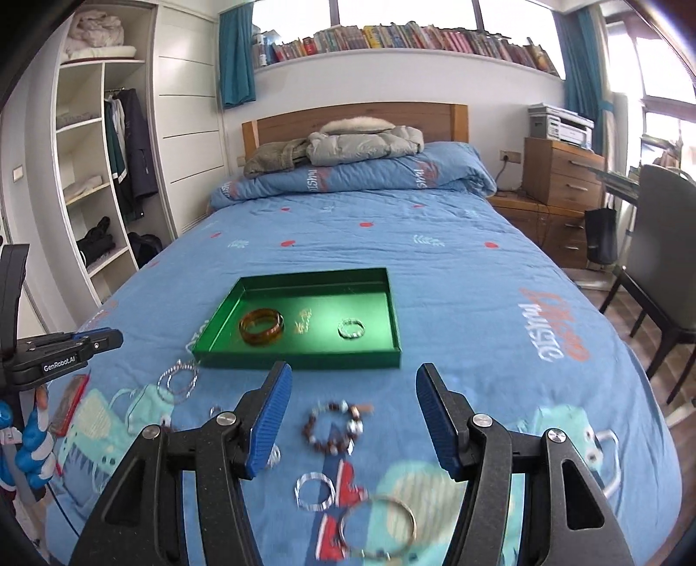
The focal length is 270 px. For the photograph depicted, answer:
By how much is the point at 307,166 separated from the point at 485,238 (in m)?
0.988

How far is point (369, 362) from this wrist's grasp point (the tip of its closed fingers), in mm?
205

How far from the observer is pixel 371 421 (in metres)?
0.274

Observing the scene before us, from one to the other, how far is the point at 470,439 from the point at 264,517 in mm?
239

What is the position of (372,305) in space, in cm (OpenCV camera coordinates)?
(3.0, 1.4, 45.4)

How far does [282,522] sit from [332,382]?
7.18 inches

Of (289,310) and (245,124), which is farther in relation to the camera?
(245,124)

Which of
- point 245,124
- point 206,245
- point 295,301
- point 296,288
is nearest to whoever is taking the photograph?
point 295,301

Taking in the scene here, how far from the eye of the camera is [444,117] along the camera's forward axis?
1.369 metres

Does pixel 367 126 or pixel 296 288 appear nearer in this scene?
pixel 296 288

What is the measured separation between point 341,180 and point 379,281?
919mm

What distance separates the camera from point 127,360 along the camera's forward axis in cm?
36.5

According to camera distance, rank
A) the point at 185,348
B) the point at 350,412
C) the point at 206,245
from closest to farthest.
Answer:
the point at 350,412 → the point at 185,348 → the point at 206,245

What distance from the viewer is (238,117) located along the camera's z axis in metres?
1.539

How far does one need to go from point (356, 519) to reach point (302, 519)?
0.051m

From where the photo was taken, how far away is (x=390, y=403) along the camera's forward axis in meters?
0.291

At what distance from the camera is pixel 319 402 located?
29.9cm

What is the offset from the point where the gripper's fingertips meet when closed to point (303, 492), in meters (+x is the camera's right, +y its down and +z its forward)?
(-0.051, 0.155, 0.080)

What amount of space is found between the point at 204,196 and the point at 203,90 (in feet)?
2.760

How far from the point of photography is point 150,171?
1.069 metres

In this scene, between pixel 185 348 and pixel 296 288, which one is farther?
pixel 296 288

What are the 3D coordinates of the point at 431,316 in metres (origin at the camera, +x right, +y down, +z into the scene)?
(0.124, 0.031, 0.419)

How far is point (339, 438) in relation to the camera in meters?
0.257

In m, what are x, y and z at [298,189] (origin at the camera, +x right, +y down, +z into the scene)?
(-0.286, -0.552, 1.284)

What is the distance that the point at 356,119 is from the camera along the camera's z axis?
1.254 meters

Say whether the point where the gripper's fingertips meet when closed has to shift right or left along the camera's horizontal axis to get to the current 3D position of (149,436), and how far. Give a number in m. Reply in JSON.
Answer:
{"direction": "left", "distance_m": 0.065}

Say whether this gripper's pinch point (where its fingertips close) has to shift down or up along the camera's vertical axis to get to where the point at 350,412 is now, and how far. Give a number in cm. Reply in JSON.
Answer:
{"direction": "down", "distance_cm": 9.4}
